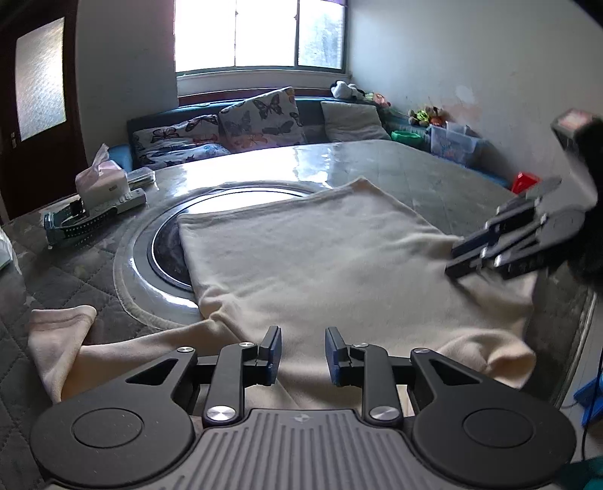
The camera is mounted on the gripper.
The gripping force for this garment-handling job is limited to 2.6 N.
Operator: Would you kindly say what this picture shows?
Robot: The picture shows robot grippers at a dark table with a cream garment laid out on it, in a room with a sofa and a window.
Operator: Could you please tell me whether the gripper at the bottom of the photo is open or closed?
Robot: The gripper is open.
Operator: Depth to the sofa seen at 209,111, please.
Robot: 1.74 m
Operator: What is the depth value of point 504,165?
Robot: 1.71 m
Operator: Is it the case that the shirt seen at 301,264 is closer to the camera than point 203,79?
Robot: yep
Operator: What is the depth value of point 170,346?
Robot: 0.16 m
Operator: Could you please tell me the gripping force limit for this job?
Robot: 2.6 N
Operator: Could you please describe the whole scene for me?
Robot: A cream garment is spread out on a dark, shiny table with a round panel set into it, and a black gripper is in the foreground with another gripper reaching in from the right. A pack of tissues sits on the left side of the table. Behind it are a sofa with patterned cushions, a bright window, a door and some toys.
